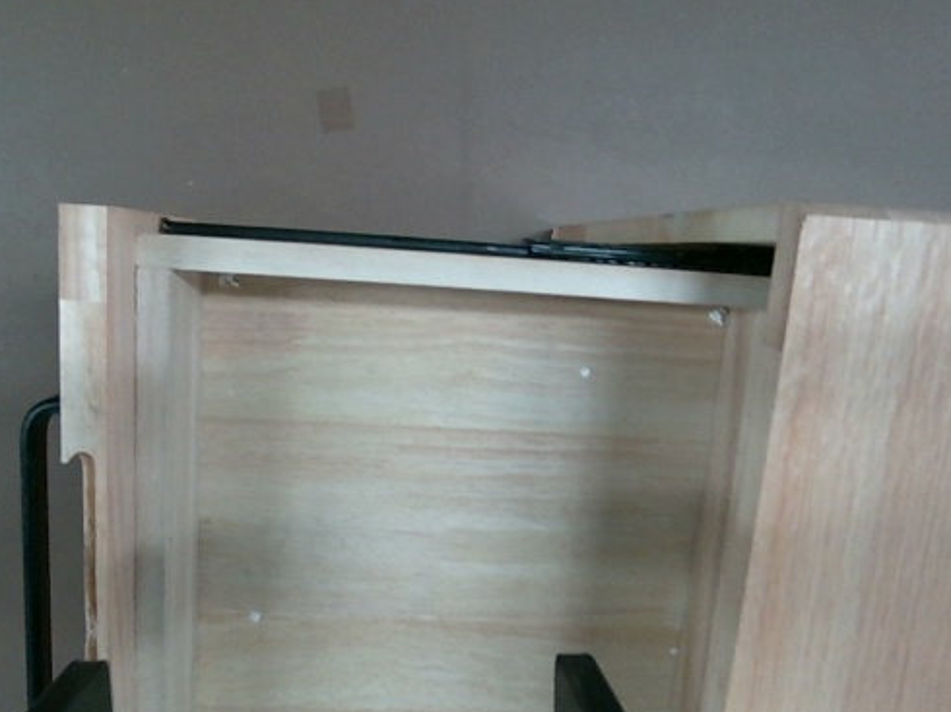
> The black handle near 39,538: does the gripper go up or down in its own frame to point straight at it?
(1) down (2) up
(1) down
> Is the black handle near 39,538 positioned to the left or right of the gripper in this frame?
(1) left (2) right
(1) left
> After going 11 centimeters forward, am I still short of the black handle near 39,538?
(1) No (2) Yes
(2) Yes
